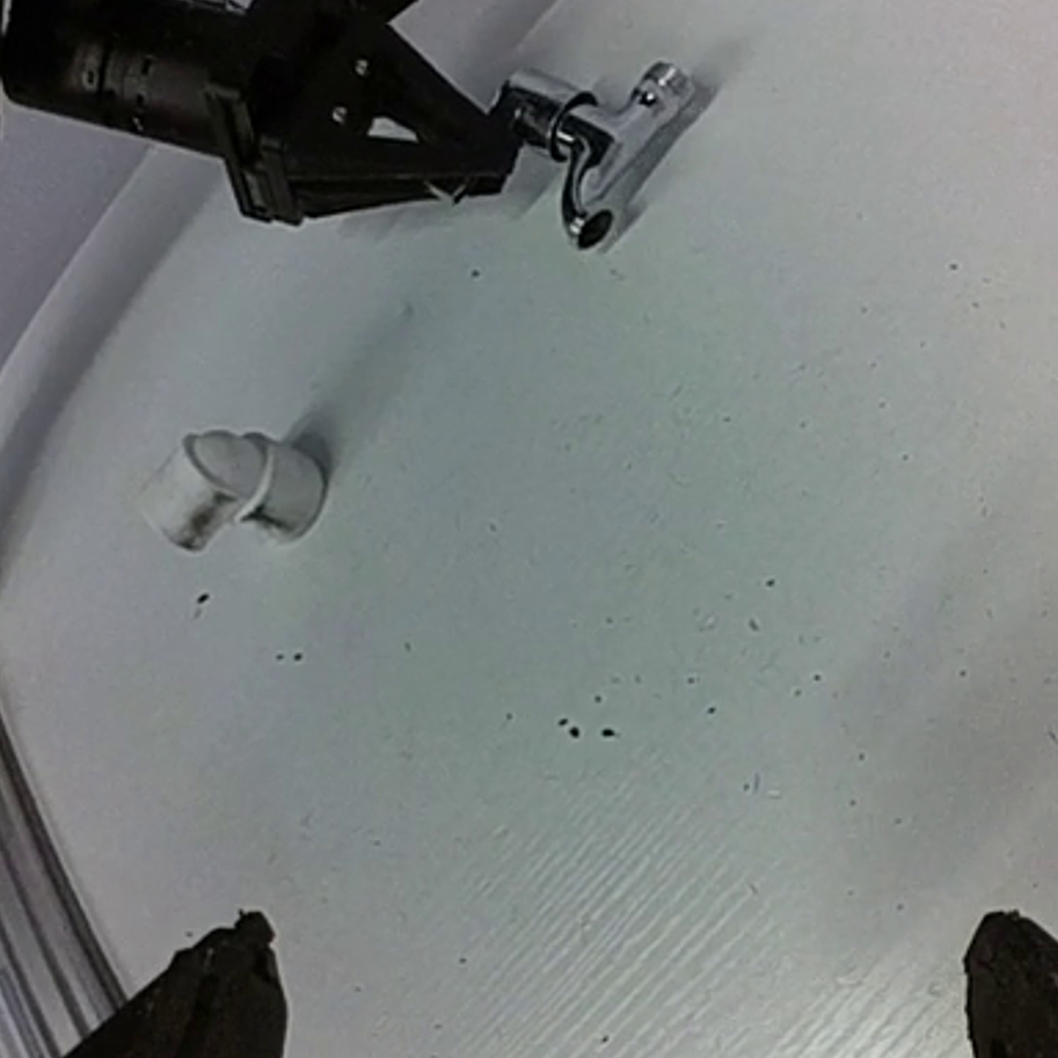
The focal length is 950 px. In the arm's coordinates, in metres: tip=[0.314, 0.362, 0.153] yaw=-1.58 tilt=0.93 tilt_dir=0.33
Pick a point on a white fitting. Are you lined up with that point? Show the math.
White fitting: pixel (216, 480)
Going straight down, the gripper lands at: (878, 914)
Gap right in the picture ≈ -0.209 m
Gap up in the picture ≈ 0.145 m
Picture right, in the arm's axes = (cos(yaw), sin(yaw)) = (cos(-1.58), sin(-1.58)) = (-0.009, -1.000)
Picture up, in the arm's axes = (-sin(yaw), cos(yaw)) = (1.000, -0.009)
Move = gap right × picture right + gap up × picture up = -0.209 × (-0.009, -1.000) + 0.145 × (1.000, -0.009) = (0.147, 0.208) m
New position = tip + move = (0.314, 0.362) + (0.147, 0.208) = (0.461, 0.570) m
Length of the move = √(0.147² + 0.208²) = 0.255 m
Lined up (within 0.02 m)? 0.255 ≥ 0.02, so no
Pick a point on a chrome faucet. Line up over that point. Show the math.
Chrome faucet: pixel (610, 147)
Going straight down, the gripper lands at: (878, 914)
Gap right in the picture ≈ -0.063 m
Gap up in the picture ≈ 0.257 m
Picture right, in the arm's axes = (cos(yaw), sin(yaw)) = (cos(-1.58), sin(-1.58)) = (-0.009, -1.000)
Picture up, in the arm's axes = (-sin(yaw), cos(yaw)) = (1.000, -0.009)
Move = gap right × picture right + gap up × picture up = -0.063 × (-0.009, -1.000) + 0.257 × (1.000, -0.009) = (0.258, 0.061) m
New position = tip + move = (0.314, 0.362) + (0.258, 0.061) = (0.572, 0.423) m
Length of the move = √(0.258² + 0.061²) = 0.265 m
Lined up already (within 0.02 m)? 0.265 ≥ 0.02, so no
